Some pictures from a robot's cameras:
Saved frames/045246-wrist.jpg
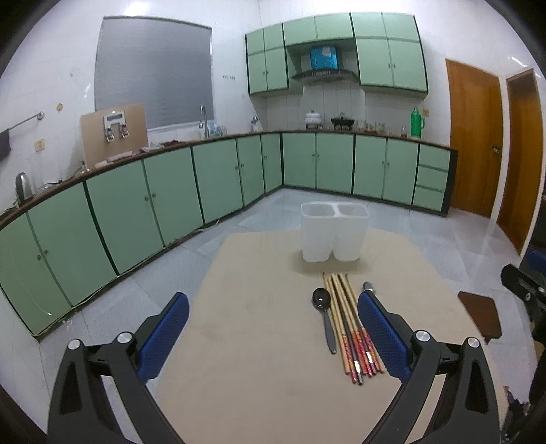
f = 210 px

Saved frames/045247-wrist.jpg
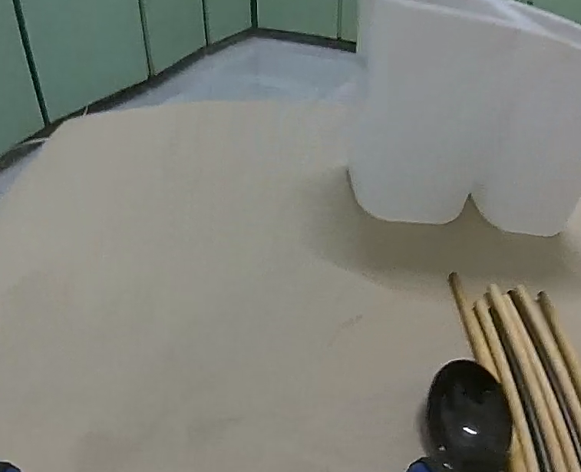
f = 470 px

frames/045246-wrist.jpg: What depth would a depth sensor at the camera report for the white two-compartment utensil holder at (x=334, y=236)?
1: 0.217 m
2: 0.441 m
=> 2
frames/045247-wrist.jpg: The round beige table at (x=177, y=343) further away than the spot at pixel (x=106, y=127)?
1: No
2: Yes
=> 1
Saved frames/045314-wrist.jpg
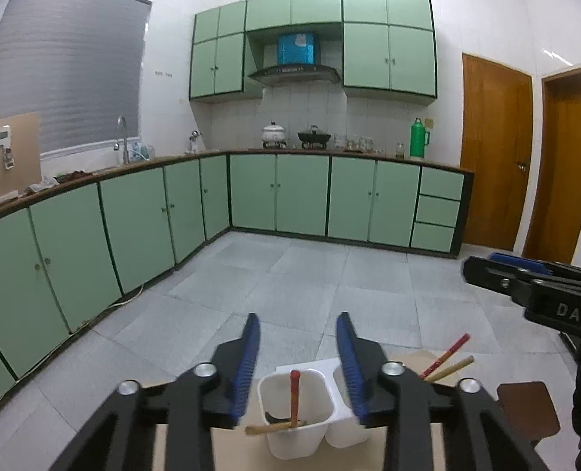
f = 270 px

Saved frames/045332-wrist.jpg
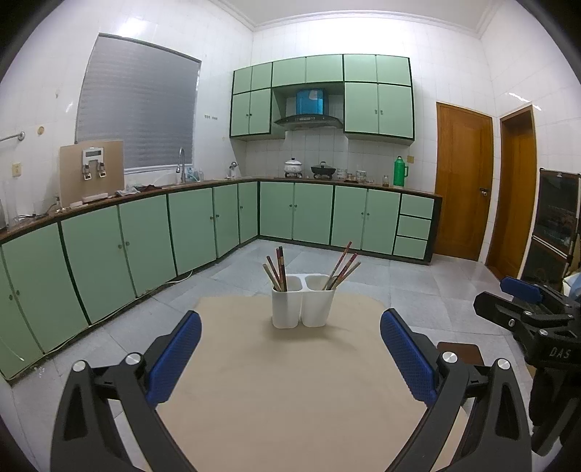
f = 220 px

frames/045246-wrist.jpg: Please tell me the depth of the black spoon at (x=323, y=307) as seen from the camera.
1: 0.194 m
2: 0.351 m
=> 2
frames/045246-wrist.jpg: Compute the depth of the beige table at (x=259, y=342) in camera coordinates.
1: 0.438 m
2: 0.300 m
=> 2
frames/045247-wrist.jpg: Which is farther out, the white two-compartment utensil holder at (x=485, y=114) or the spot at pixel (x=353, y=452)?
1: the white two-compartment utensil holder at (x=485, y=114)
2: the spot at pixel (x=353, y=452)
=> 1
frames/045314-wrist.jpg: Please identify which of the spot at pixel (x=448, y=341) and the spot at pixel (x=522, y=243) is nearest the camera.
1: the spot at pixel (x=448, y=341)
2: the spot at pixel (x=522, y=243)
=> 1
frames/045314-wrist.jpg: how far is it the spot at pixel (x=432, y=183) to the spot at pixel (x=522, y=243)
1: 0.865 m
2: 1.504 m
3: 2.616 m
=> 2
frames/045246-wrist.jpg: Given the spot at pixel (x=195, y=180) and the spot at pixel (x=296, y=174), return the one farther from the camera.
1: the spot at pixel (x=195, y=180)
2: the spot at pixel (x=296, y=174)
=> 2
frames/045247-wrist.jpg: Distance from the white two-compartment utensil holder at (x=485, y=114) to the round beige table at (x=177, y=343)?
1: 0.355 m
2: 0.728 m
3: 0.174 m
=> 3
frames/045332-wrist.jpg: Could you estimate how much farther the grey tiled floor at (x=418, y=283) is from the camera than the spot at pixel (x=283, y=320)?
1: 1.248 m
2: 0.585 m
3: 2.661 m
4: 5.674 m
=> 1
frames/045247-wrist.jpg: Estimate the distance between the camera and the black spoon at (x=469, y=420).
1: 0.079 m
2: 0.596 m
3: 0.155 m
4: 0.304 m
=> 3
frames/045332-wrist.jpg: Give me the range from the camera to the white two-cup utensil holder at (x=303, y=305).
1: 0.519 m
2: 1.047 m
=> 1
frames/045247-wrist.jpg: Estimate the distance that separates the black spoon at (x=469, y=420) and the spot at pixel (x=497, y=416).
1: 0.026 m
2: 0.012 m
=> 2
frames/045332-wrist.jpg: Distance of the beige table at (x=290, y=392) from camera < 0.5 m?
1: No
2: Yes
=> 2
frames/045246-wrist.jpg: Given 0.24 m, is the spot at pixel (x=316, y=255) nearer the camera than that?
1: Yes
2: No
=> 2
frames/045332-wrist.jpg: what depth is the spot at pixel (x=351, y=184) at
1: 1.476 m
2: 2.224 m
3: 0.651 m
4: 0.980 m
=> 2
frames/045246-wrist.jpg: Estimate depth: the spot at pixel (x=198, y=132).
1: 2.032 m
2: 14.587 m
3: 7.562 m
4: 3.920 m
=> 1
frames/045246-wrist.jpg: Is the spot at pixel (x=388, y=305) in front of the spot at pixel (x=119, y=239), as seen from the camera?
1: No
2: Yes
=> 2
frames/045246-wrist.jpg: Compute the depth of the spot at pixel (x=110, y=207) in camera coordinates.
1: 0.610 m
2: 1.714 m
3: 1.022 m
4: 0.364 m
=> 3
